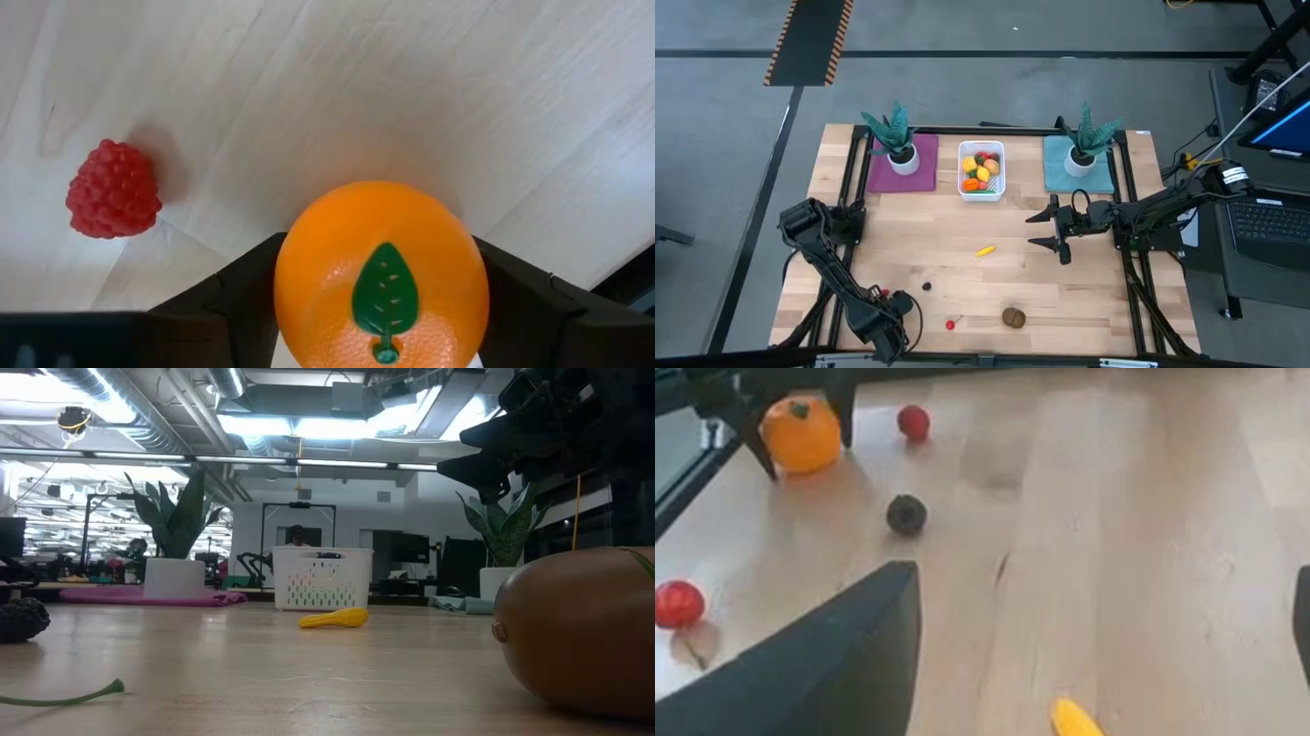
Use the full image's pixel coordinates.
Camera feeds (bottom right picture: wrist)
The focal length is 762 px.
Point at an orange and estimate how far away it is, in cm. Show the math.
Position in the image: (798, 434)
Edges: (761, 437), (839, 431)
Apparent size = sqrt((839 - 761)**2 + (437 - 431)**2) = 78 px
Actual size ~ 5.1 cm
Depth = focal length * actual size / apparent size = 762 * 5.1 / 78 = 49.8 cm
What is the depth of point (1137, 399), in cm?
57.8
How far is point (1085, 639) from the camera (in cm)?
35.7
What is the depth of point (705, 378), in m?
0.463
